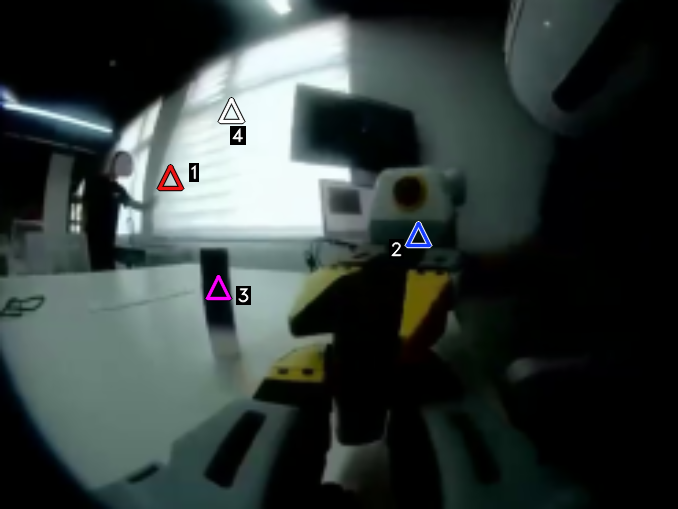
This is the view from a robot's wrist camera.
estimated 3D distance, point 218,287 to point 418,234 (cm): 20
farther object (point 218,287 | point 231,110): point 231,110
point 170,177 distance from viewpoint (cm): 174
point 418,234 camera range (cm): 18
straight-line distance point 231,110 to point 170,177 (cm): 88
